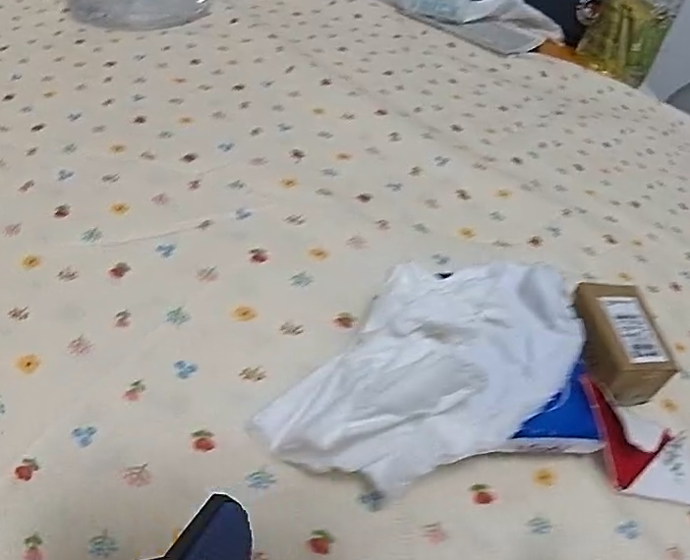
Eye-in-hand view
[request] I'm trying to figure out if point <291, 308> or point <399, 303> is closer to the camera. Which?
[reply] point <399, 303>
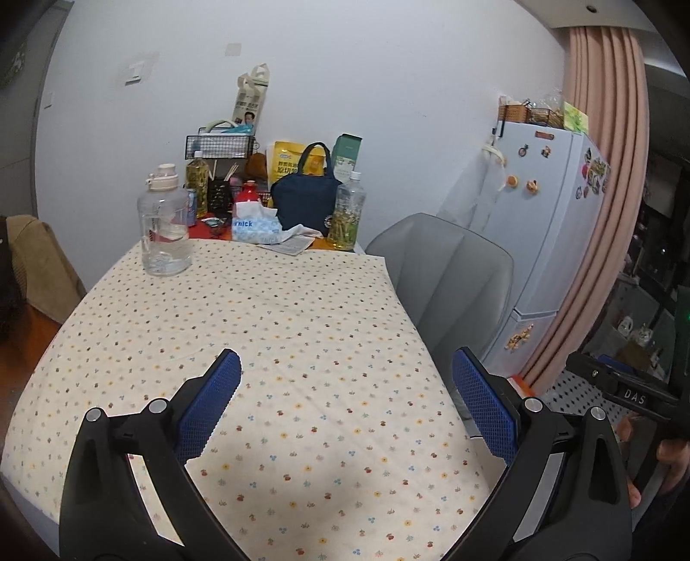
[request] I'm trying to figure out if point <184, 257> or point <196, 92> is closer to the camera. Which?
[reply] point <184, 257>
